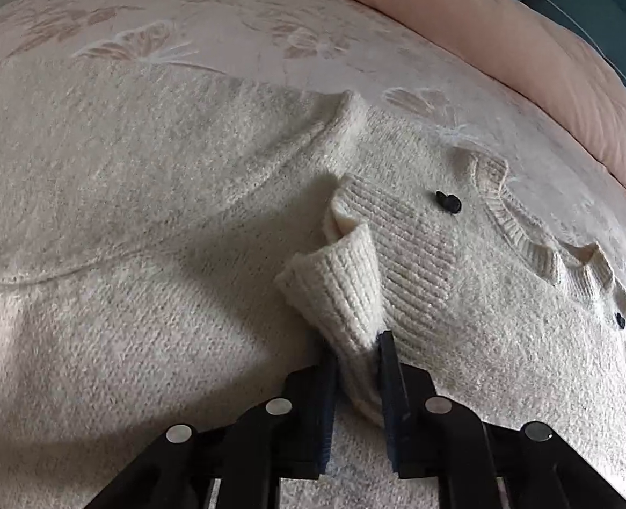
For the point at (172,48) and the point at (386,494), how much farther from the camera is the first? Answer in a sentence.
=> It's 10.6 cm deeper.
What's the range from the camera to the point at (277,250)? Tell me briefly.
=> Looks like 14.4 cm.
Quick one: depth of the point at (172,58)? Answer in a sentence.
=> The point at (172,58) sits about 20.1 cm away.
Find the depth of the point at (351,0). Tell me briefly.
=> Approximately 47.5 cm.
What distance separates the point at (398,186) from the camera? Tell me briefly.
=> Roughly 19.9 cm from the viewpoint.
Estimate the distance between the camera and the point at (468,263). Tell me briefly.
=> 17.8 cm from the camera.
